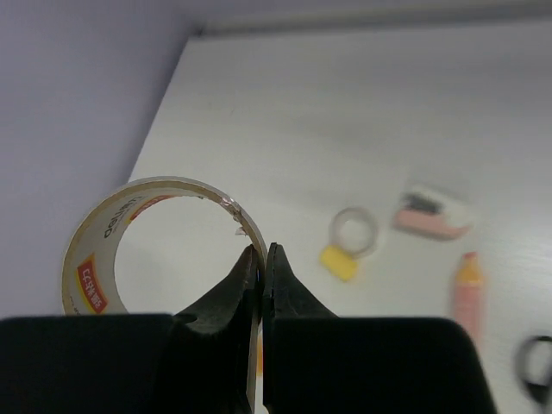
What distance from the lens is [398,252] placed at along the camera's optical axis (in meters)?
0.34

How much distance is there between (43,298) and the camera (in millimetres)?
555

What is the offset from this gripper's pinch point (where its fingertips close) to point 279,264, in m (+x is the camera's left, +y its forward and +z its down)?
(-0.006, -0.031, 0.000)

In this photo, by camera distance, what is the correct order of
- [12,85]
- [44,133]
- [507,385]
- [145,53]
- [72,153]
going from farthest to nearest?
[145,53] → [72,153] → [44,133] → [12,85] → [507,385]

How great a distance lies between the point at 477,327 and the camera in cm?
28.1

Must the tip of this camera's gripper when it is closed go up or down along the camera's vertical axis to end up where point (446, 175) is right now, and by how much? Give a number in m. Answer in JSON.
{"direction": "up", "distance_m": 0.053}

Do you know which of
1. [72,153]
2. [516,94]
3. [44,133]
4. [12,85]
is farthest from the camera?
[72,153]

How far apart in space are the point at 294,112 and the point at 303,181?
0.10 metres

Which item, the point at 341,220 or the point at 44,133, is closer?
the point at 341,220

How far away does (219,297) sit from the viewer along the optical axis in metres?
0.09

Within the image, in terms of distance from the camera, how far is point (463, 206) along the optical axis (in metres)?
0.31

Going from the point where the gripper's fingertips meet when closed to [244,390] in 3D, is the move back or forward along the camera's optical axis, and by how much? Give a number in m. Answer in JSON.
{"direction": "back", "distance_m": 0.081}

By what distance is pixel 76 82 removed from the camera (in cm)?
51.7

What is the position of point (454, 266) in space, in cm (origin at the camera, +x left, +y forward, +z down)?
(-16.2, 31.0, 5.3)

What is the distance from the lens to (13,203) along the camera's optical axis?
49.0 cm

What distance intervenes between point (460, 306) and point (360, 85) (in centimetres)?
26.9

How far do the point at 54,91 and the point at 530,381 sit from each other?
65.3 cm

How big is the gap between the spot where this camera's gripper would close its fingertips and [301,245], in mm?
246

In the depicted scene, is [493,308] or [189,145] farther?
[189,145]

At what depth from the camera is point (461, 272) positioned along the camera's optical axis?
303 millimetres

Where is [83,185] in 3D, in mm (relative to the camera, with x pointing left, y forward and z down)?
(324, 563, -39)

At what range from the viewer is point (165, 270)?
19.14 inches

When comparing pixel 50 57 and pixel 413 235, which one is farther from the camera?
pixel 50 57

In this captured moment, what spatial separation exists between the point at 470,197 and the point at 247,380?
1.025 feet

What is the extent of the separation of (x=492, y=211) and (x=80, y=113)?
1.889ft

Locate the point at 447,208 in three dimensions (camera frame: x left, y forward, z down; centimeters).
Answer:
(-15.4, 30.8, -0.1)

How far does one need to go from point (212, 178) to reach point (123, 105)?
0.24 metres
